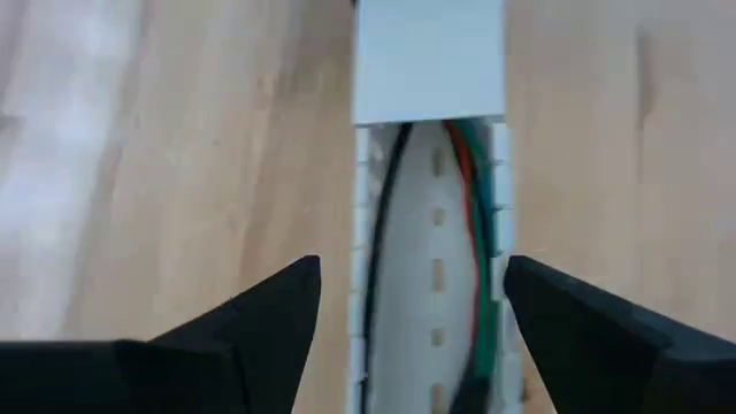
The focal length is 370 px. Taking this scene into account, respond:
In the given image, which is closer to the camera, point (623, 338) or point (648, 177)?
point (623, 338)

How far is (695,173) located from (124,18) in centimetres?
31.4

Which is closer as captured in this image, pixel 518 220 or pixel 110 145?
pixel 518 220

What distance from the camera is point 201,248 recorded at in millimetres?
189

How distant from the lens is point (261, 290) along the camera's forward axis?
8.0cm

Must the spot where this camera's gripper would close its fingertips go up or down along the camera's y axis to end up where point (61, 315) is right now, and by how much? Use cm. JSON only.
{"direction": "down", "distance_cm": 3.6}

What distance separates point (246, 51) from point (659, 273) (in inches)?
8.90

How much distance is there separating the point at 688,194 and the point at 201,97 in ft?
0.785

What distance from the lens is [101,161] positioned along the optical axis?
0.692 feet

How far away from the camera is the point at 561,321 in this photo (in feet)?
0.238

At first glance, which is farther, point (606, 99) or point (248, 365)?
point (606, 99)

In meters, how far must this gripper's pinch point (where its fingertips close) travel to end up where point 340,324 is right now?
0.073

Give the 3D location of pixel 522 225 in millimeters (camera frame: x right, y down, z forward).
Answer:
(67, 6, 164)

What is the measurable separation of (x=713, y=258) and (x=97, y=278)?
11.39 inches

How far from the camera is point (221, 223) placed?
19.0cm

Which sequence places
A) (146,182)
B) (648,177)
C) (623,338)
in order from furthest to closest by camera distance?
(146,182) > (648,177) > (623,338)

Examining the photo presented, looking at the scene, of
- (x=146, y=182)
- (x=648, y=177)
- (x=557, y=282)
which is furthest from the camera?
(x=146, y=182)

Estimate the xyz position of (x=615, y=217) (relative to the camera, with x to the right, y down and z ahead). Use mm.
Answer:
(104, 2, 157)

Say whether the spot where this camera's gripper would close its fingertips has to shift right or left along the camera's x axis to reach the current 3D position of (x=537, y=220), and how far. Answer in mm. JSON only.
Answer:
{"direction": "right", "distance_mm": 63}

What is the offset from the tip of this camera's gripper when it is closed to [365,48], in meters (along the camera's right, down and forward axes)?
(-0.012, -0.069, 0.005)

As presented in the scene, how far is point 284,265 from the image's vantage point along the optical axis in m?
0.180

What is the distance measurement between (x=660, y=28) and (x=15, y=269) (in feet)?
1.162

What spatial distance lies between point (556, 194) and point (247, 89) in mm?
164

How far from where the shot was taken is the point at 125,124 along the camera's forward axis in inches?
8.37

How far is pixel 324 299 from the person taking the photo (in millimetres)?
173

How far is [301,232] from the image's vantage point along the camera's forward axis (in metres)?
0.181

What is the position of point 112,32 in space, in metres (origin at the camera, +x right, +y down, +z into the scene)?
(-0.159, -0.110, 0.226)
